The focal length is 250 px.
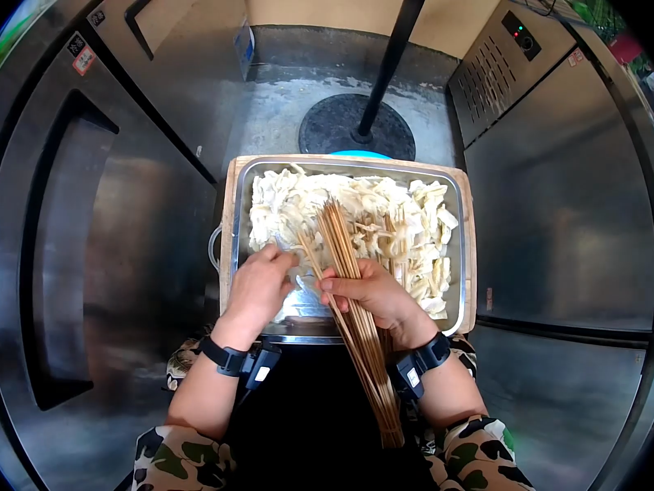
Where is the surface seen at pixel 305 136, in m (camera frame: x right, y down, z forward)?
(-0.069, -0.374, 0.803)

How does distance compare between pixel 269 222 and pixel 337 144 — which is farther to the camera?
pixel 337 144

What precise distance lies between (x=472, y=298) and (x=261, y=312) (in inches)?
15.92

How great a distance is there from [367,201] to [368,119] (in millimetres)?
434

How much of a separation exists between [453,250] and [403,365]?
0.252 meters

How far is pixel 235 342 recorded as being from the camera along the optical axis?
10.35 inches

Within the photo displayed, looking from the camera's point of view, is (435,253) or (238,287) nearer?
(238,287)

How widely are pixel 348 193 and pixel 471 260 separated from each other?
283mm

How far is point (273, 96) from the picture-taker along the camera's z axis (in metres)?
0.840

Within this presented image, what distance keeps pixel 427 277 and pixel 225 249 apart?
34.9 cm

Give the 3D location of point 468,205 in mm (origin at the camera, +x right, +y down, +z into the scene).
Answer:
(296, -84, 462)

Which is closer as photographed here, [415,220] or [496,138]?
[415,220]

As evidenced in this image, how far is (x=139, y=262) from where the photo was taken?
343 millimetres

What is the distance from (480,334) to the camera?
0.656m

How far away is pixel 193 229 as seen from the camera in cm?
47.1

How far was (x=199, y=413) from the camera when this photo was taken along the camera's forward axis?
8.65 inches

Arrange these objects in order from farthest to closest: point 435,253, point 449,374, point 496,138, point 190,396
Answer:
point 496,138, point 435,253, point 449,374, point 190,396

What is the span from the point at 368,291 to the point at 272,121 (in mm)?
786

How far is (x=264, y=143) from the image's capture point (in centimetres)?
81.0

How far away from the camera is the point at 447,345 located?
0.275 m

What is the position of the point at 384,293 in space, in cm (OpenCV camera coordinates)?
(6.7, 5.5, 28.2)

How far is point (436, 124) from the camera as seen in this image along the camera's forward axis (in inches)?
36.32

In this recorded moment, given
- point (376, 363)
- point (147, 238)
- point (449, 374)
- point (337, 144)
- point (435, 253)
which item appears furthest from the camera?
point (337, 144)
